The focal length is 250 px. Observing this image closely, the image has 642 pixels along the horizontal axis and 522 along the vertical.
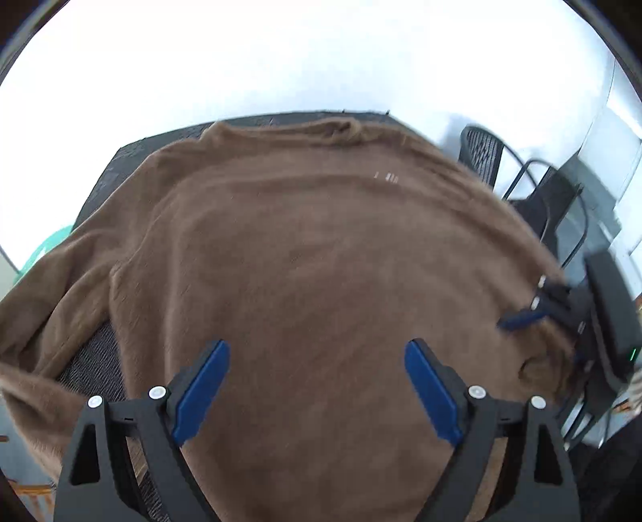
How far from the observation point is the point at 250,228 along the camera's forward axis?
230mm

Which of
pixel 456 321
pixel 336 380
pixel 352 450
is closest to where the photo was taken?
pixel 352 450

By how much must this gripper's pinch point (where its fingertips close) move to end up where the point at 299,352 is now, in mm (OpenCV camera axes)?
(-11, 19, 34)

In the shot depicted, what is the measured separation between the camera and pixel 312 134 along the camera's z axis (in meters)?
0.362

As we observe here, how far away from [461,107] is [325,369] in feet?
3.014

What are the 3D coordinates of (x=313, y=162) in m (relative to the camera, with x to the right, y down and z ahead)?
(-0.002, -0.155, 0.320)

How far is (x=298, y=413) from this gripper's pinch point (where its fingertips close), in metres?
0.055

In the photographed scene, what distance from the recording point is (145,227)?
0.217 metres

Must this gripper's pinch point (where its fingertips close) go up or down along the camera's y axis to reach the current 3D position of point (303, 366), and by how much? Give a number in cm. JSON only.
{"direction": "down", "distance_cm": 2.7}

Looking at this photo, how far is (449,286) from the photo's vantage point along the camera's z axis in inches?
8.32

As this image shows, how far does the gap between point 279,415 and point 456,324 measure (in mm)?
160

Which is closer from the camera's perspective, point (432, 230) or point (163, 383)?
point (163, 383)

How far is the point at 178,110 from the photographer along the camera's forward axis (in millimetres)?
423

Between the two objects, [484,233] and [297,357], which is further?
[484,233]

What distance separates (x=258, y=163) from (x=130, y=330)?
0.257 m

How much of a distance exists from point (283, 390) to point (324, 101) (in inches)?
25.08

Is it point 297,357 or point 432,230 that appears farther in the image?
point 432,230

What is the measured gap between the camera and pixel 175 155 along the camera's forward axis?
0.889 ft

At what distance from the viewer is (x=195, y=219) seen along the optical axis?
0.231 meters

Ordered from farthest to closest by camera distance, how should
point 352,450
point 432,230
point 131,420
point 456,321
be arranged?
1. point 432,230
2. point 456,321
3. point 352,450
4. point 131,420

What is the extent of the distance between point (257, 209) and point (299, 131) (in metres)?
0.203

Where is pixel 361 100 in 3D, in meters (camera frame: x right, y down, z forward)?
(0.123, -0.465, 0.543)

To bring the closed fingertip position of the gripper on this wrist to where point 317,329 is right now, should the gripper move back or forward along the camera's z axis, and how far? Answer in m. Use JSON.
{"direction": "forward", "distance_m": 0.046}

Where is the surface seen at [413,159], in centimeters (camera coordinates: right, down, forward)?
(16.3, -19.1, 36.2)

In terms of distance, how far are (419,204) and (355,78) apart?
1.513 ft

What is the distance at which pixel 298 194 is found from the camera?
27.0 centimetres

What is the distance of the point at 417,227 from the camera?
255 millimetres
